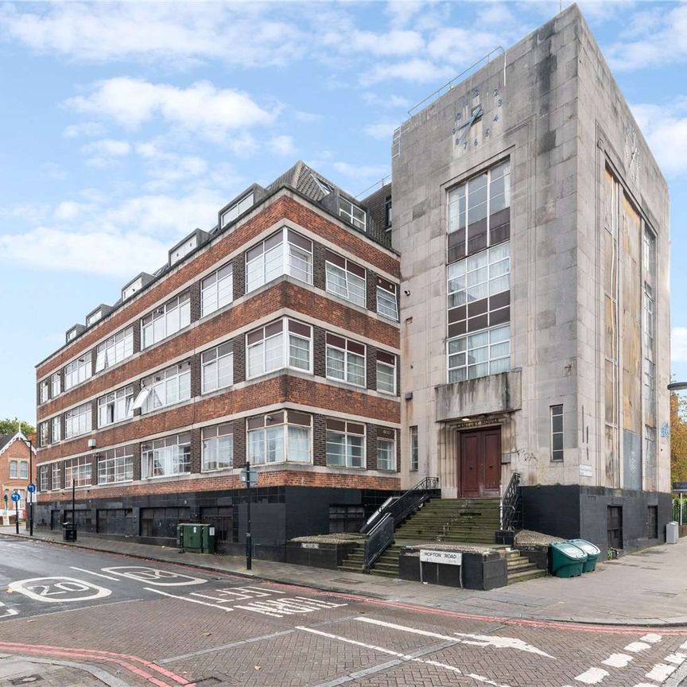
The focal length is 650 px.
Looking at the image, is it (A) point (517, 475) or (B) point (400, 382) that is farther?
(B) point (400, 382)

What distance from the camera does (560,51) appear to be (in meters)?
24.6

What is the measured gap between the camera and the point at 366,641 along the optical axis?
429 inches

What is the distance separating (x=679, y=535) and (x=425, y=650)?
28240 mm

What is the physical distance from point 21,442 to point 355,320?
6257cm

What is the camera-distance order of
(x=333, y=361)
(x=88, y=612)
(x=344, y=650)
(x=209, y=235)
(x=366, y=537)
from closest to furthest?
(x=344, y=650) → (x=88, y=612) → (x=366, y=537) → (x=333, y=361) → (x=209, y=235)

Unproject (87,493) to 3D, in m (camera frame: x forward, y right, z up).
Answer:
(38.88, -15.36, -9.01)

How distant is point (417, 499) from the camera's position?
2598 centimetres

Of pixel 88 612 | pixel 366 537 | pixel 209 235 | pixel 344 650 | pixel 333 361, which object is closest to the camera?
pixel 344 650

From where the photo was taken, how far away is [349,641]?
10.9 meters

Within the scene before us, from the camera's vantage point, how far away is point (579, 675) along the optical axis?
29.5ft

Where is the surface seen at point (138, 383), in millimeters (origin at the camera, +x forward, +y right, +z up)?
(33938, -10743, -2107)

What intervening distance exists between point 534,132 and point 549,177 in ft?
6.87

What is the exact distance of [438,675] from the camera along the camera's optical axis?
8891 millimetres

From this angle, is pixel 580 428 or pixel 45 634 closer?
pixel 45 634

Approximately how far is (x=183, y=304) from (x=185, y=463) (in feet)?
24.2

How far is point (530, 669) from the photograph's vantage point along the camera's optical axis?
9281 millimetres

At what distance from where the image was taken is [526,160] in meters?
25.2

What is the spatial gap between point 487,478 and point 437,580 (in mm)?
9218

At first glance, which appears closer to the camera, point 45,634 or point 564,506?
point 45,634

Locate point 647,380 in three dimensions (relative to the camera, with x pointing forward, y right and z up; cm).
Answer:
(3091, 1453, -177)

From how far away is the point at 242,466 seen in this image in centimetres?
2511

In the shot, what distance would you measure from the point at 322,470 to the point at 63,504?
25.9m
